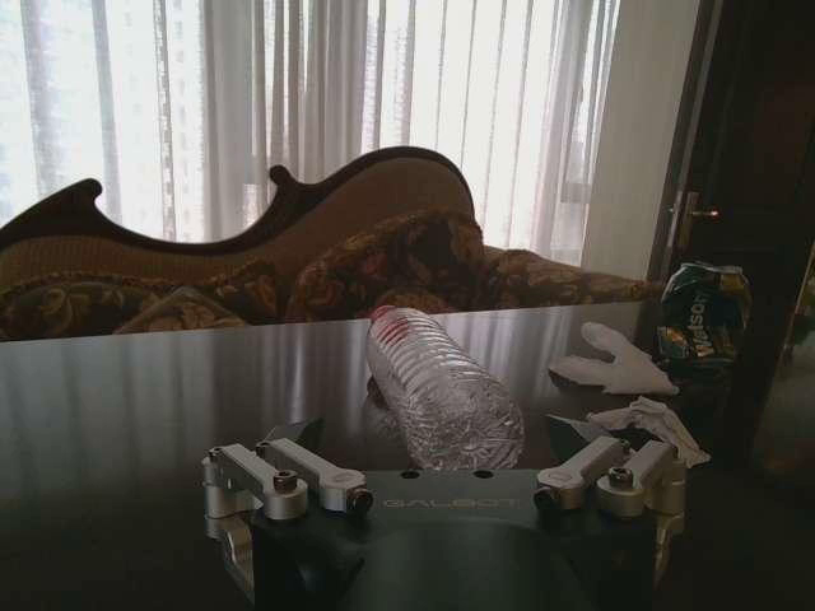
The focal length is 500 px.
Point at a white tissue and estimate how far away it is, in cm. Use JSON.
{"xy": [629, 374], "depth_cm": 40.9}
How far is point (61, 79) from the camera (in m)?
1.788
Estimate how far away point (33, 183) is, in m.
1.822
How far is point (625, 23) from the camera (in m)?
2.260
